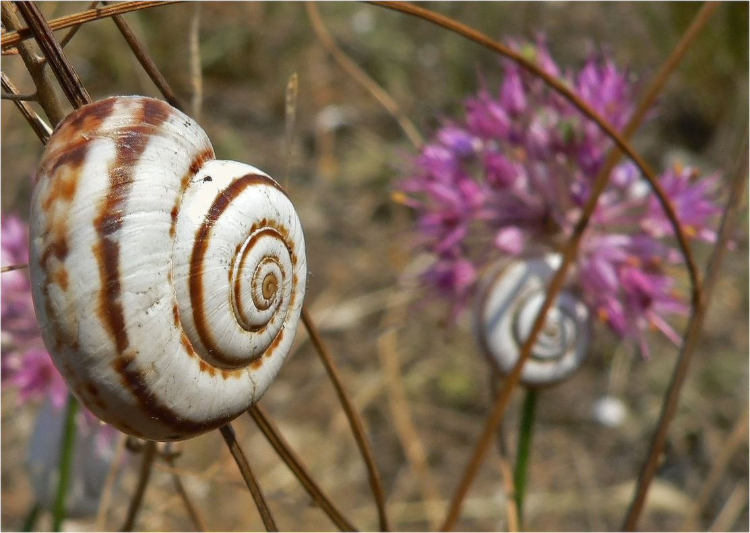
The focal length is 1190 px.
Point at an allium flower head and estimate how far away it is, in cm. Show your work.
Position in the image: (548, 194)
Opposite edges: (433, 138), (681, 260)
Size in the image = √((681 - 433)² + (260 - 138)²) = 276 px
Physical size ≈ 2.9 cm
Depth = focal length × physical size / size in the image = 1190 × 2.9 / 276 = 12.5 cm
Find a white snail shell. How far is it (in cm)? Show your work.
Position in the image: (161, 270)
Opposite edges: (107, 99), (209, 430)
Size in the image = √((209 - 107)² + (430 - 99)²) = 346 px
Physical size ≈ 1.9 cm
Depth = focal length × physical size / size in the image = 1190 × 1.9 / 346 = 6.5 cm
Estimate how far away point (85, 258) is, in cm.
6.3
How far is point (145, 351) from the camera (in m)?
0.065
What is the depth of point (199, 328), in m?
0.067
